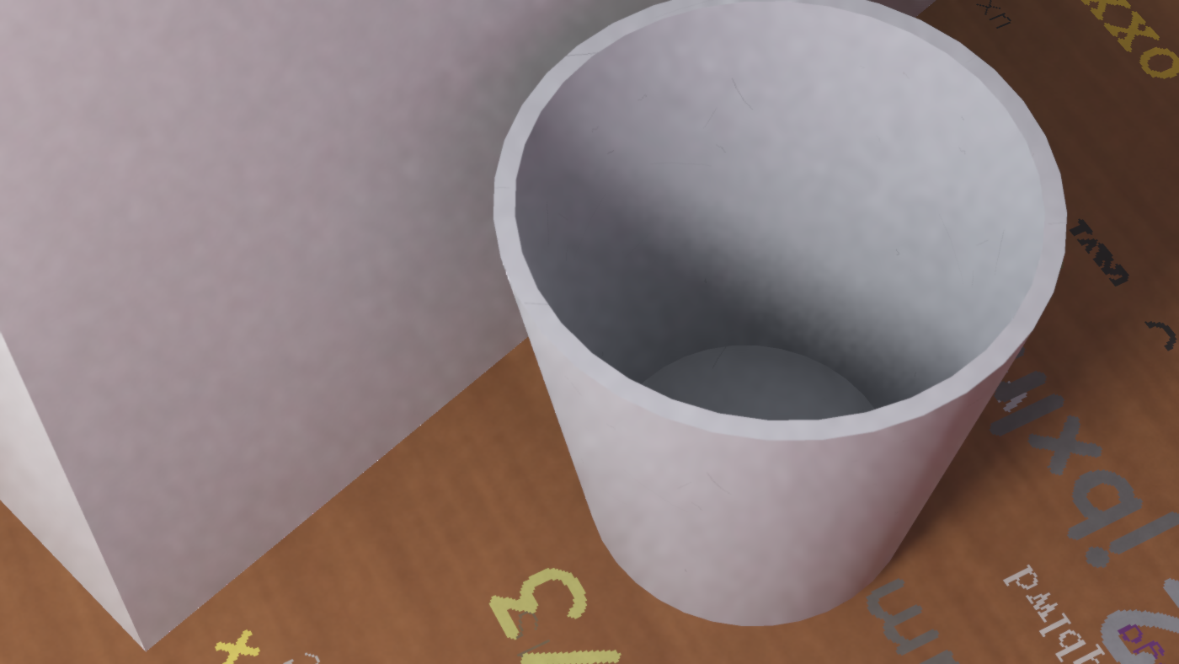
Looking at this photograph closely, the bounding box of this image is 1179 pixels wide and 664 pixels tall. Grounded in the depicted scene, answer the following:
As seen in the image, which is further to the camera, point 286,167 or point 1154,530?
point 1154,530

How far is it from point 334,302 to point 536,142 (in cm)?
4.2

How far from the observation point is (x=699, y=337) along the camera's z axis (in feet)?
1.161

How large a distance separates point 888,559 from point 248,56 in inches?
5.45

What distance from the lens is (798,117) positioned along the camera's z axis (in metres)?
0.318

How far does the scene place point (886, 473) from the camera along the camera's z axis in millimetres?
277

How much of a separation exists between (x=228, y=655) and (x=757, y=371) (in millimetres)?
102

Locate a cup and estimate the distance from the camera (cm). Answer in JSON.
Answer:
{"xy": [772, 284], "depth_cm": 34.6}

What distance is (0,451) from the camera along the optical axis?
0.313m

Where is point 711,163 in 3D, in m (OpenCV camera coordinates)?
(0.020, -0.027, 0.325)

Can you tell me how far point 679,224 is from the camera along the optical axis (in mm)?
332

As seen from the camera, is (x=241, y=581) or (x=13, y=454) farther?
(x=241, y=581)

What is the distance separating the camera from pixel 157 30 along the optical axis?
0.241 m

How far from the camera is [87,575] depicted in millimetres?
326

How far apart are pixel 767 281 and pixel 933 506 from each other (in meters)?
0.047

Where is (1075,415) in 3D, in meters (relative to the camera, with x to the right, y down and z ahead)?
(0.085, 0.015, 0.353)

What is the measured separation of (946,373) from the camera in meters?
0.319

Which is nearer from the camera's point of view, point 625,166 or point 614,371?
point 614,371
